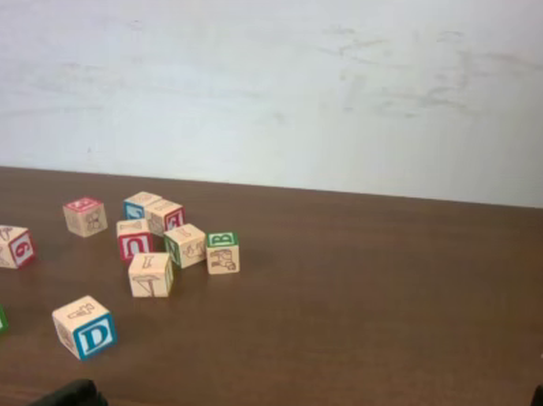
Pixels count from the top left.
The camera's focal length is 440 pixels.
**Which way, right or left, is the wrong direction to pan the camera to centre the red-faced cube at column 6, row 243?**
right

**Suppose the picture is mirrored left-to-right. Is the pale tan-marked cube at column 150, row 275 then to the left or right of the red-faced cube at column 6, row 243?**
left

